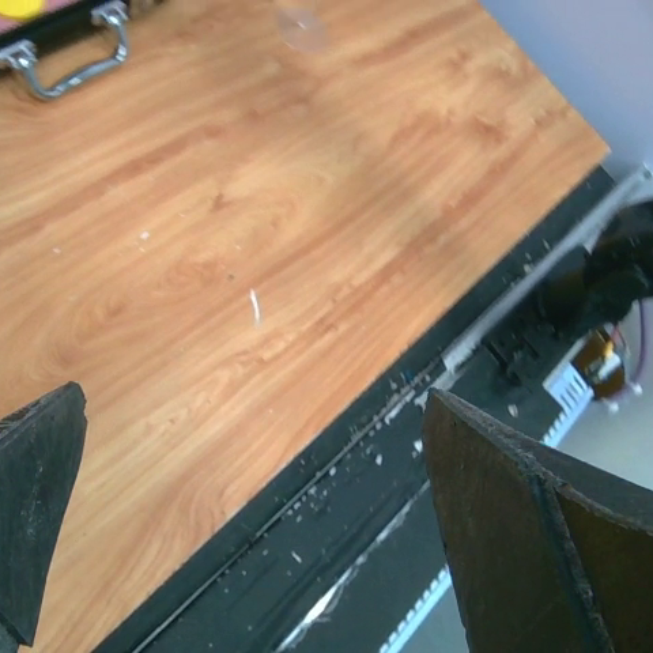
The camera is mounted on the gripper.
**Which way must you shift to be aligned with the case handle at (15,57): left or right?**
Left

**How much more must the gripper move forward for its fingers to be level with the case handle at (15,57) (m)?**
Approx. 0.370 metres

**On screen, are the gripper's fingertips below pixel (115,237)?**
Yes

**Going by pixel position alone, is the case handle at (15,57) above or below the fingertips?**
Above

